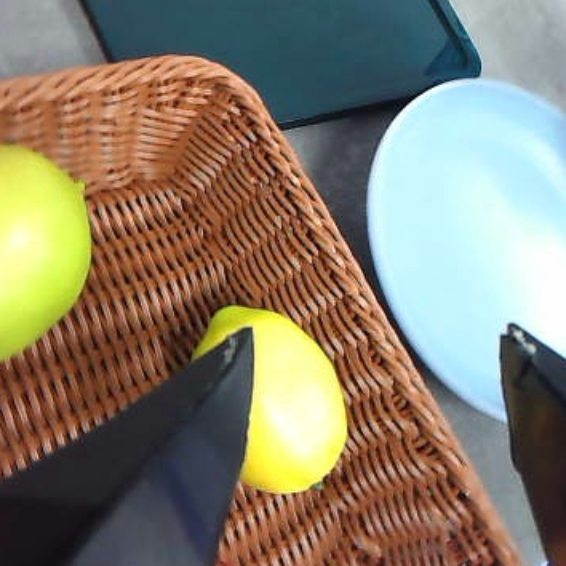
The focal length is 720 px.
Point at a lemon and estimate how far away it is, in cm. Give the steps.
Location: (279, 405)
Edge pixels: (243, 307), (312, 486)
Apparent size = sqrt((312 - 243)**2 + (486 - 307)**2) = 192 px
Actual size ~ 7.6 cm
Depth = focal length * actual size / apparent size = 720 * 7.6 / 192 = 28.5 cm
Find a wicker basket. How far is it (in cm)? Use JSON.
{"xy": [63, 106], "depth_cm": 30.1}
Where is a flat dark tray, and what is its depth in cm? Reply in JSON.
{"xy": [266, 3], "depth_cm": 46.5}
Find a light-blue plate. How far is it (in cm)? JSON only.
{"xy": [494, 250], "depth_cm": 47.3}
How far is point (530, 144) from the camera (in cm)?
51.3
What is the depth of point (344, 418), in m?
0.299
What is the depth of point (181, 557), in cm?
9.0
